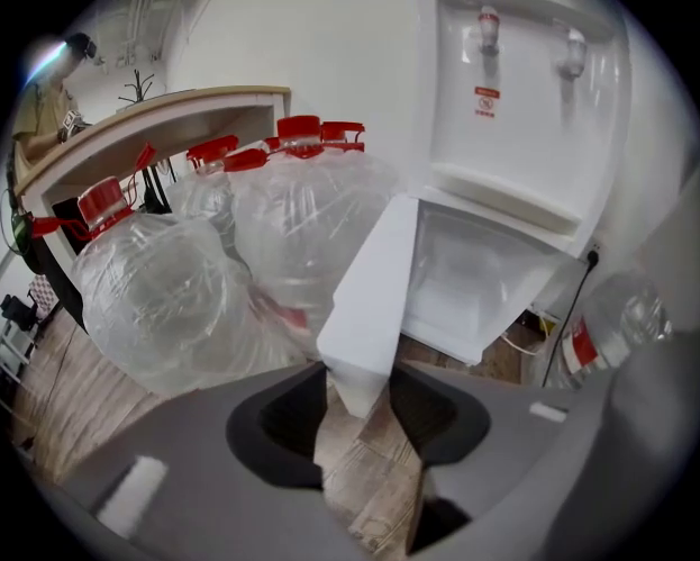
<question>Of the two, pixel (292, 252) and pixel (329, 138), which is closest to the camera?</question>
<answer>pixel (292, 252)</answer>
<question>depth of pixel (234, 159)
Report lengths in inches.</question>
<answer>5.9in</answer>
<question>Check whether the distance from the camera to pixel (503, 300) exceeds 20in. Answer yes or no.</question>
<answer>no</answer>
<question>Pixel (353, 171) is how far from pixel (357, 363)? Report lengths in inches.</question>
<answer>9.8in</answer>
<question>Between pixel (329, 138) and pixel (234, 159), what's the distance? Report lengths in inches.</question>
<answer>13.2in</answer>
